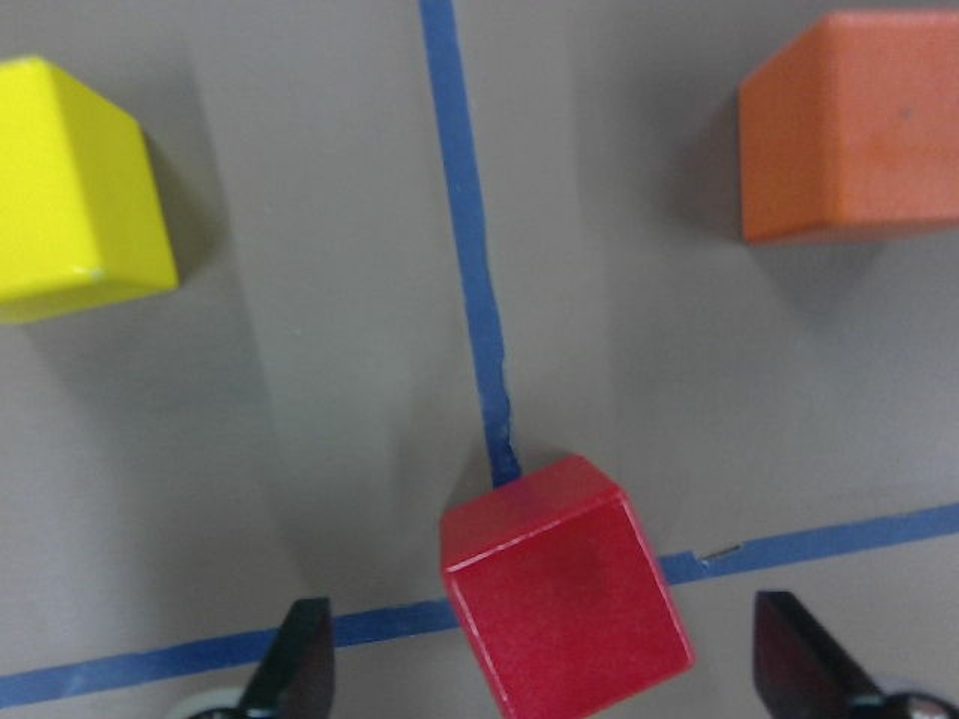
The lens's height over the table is 0.232 m.
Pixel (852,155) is 0.049 m above the table.
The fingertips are 0.078 m off the table.
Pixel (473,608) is 0.049 m above the table.
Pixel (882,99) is 0.052 m above the table.
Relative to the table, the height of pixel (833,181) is 0.049 m.
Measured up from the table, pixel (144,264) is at 0.028 m.
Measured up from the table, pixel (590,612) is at 0.048 m.
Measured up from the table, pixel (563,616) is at 0.048 m.
